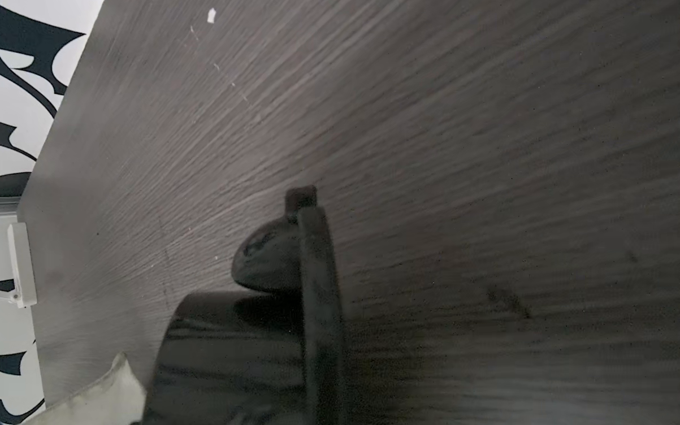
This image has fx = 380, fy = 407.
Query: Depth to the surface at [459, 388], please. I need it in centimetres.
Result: 12.4
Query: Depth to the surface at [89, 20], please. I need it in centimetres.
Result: 34.8
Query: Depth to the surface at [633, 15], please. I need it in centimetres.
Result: 10.2
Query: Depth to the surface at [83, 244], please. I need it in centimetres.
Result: 37.7
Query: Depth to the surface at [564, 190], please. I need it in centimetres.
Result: 10.8
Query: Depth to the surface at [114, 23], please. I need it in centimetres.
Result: 28.3
